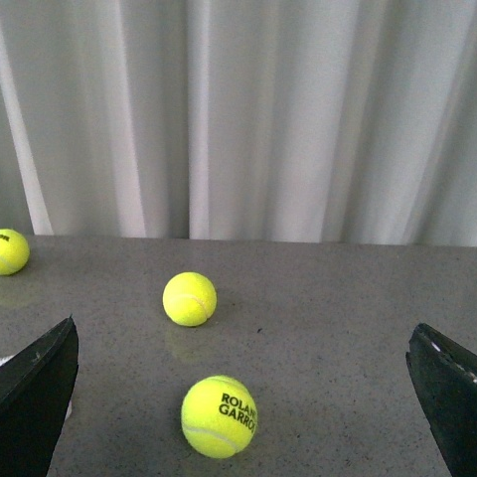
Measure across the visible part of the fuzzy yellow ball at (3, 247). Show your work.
Actual size ≈ 6.8 cm
Opposite edges: (3, 229), (3, 274)
Size in the image = 274 - 229 = 45 px
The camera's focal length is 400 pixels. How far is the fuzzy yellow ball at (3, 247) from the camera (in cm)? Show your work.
Depth = focal length · actual size / size in the image = 400 · 6.8 / 45 = 60.4 cm
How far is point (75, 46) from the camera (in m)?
0.558
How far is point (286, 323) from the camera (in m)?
0.513
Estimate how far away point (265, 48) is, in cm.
55.6
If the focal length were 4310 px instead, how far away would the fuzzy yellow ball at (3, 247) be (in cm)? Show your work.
Depth = focal length · actual size / size in the image = 4310 · 6.8 / 45 = 651.3 cm
